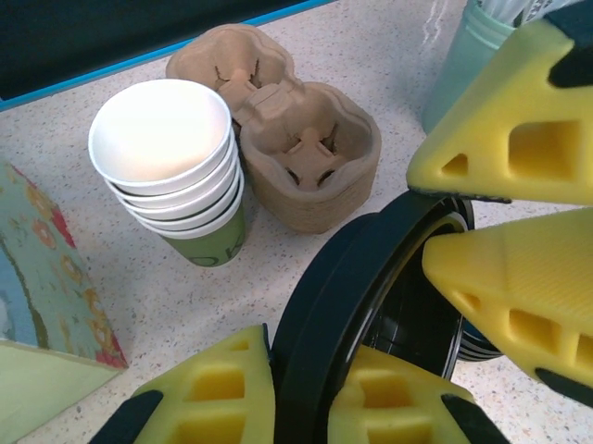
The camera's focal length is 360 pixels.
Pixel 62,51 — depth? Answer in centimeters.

49

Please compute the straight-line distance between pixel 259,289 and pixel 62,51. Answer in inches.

17

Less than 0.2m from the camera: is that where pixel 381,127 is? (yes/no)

no

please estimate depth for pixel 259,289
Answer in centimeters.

35

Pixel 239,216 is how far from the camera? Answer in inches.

12

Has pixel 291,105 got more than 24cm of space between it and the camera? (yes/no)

yes

